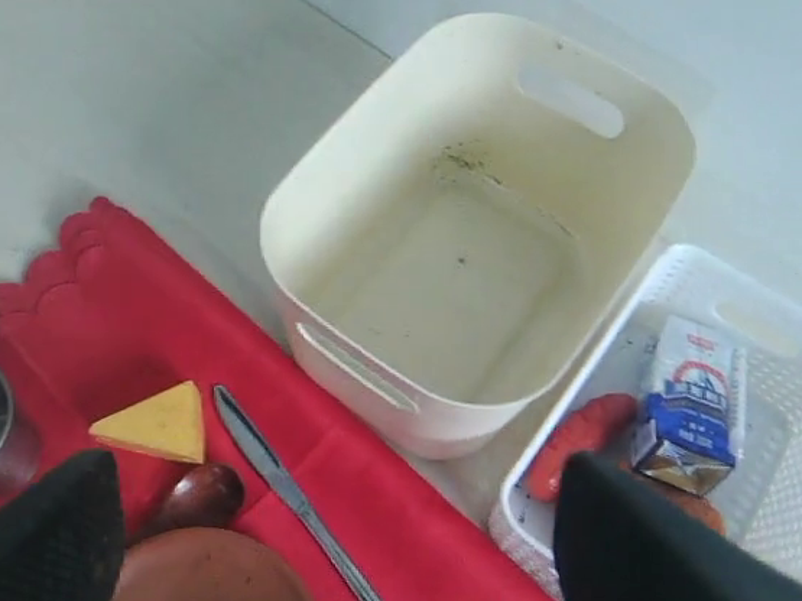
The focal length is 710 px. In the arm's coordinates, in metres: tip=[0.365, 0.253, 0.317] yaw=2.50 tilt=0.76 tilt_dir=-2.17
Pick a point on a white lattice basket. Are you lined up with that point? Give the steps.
White lattice basket: pixel (743, 318)
Going straight down, the gripper lands at: (344, 580)
Gap right in the image ≈ 0.250 m
Gap up in the image ≈ 0.155 m
Image right, in the arm's axes = (cos(yaw), sin(yaw)) = (cos(2.50), sin(2.50)) = (-0.801, 0.598)
Image up, in the arm's axes = (-sin(yaw), cos(yaw)) = (-0.598, -0.801)
Move = gap right × image right + gap up × image up = 0.250 × (-0.801, 0.598) + 0.155 × (-0.598, -0.801) = (-0.293, 0.025) m
New position = tip + move = (0.365, 0.253) + (-0.293, 0.025) = (0.072, 0.278) m
Distance to move = √((-0.293)² + 0.025²) = 0.294 m
Lined up (within 0.02 m)? 0.294 ≥ 0.02, so no
